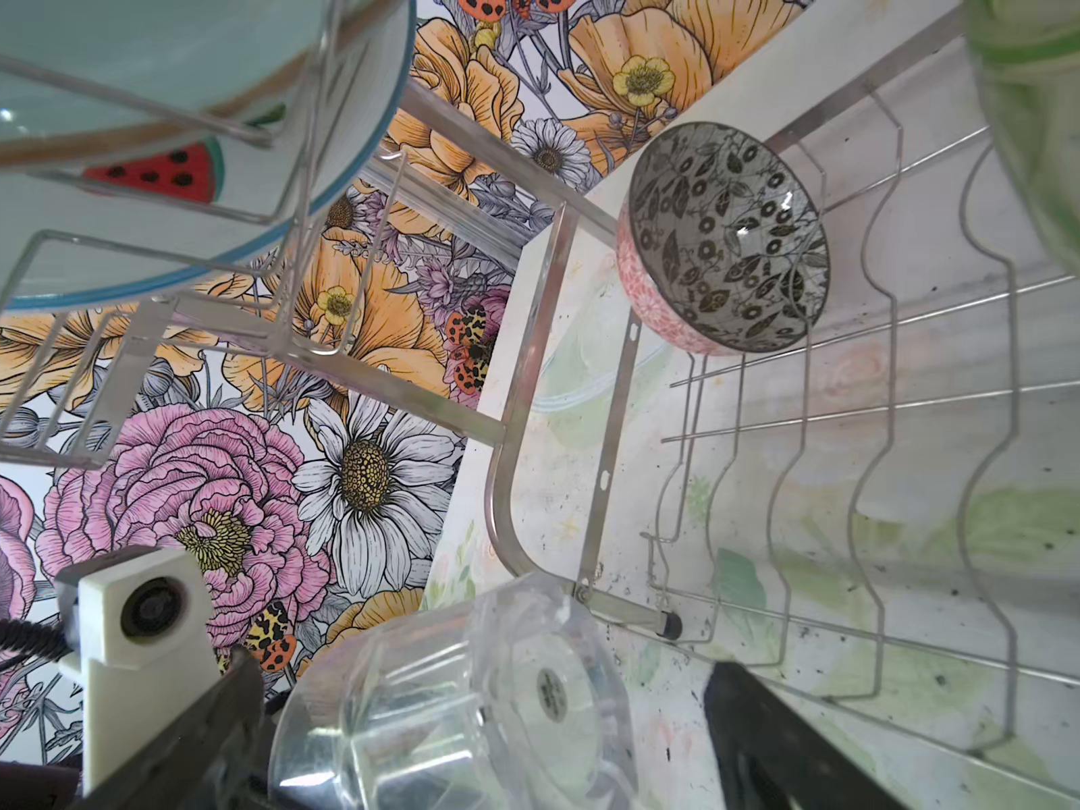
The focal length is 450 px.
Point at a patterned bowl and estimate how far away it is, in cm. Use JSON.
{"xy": [729, 237], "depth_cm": 27.1}
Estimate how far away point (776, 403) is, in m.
0.285
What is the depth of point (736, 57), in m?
0.453
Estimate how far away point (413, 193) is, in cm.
76.6
